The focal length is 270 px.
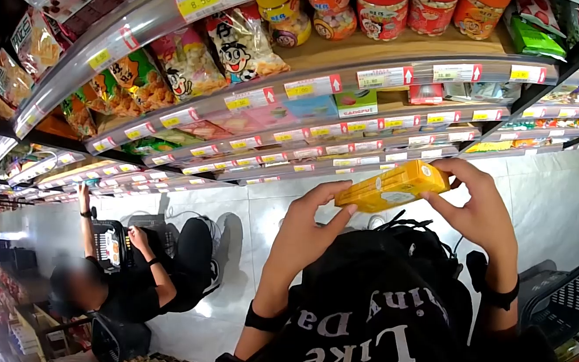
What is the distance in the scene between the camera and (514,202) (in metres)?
1.132

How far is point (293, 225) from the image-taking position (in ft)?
1.145

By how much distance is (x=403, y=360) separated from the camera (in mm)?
186

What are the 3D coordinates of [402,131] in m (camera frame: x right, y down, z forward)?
(0.352, -0.155, 0.780)

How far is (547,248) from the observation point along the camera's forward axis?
99.4 centimetres

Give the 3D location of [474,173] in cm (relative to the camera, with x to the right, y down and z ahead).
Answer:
(22.2, -1.0, 26.9)

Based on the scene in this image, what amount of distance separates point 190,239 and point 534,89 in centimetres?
151.0

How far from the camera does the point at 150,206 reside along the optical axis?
1851 mm

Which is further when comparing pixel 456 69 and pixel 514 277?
pixel 456 69

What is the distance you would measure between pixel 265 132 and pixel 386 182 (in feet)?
1.410

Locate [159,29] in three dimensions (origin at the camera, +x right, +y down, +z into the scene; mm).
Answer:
(-145, -166, 236)

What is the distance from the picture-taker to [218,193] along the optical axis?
1.749 metres

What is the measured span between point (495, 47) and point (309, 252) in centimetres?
47.1

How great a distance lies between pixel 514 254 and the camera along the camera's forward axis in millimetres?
249

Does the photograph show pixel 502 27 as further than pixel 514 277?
Yes

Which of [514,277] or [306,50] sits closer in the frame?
[514,277]

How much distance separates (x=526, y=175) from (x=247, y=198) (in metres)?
1.747

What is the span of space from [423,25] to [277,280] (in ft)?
1.460

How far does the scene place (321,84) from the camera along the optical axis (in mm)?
427

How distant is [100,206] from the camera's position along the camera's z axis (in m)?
2.111

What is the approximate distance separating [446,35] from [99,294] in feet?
4.983
